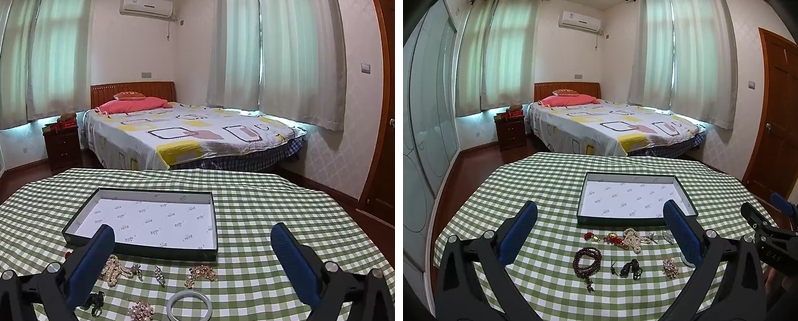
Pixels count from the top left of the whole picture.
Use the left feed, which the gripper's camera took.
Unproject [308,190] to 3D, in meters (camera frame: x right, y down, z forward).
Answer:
(0.405, 0.104, 0.616)

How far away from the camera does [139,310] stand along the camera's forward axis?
21.5 centimetres

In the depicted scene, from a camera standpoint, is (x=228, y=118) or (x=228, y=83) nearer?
(x=228, y=118)

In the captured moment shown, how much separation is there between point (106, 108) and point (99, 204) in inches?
78.30

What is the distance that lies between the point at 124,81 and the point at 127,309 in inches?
114.83

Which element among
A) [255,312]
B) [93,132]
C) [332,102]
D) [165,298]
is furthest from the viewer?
[93,132]

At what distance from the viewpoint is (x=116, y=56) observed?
236.3 cm

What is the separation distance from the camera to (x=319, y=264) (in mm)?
66

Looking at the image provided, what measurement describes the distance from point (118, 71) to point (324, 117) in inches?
104.90

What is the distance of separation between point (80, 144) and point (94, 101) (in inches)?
24.34

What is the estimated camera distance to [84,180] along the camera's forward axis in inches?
24.38

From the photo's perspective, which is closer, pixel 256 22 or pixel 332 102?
pixel 332 102

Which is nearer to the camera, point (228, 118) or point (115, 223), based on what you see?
point (115, 223)

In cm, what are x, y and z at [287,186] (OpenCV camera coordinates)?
(33.9, 9.5, 66.8)

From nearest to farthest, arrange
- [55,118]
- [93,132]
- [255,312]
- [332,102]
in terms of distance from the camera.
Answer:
[255,312] < [332,102] < [93,132] < [55,118]

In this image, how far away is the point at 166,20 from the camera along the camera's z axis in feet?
8.56

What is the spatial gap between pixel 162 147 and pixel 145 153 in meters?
0.09

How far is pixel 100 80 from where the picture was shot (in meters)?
2.32

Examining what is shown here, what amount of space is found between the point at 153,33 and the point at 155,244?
126.01 inches

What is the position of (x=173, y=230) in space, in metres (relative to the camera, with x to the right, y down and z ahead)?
(-0.054, 0.157, 0.413)

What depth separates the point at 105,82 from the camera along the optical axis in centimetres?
238.2

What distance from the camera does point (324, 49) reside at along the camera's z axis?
1.18 m

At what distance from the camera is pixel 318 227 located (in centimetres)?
41.7
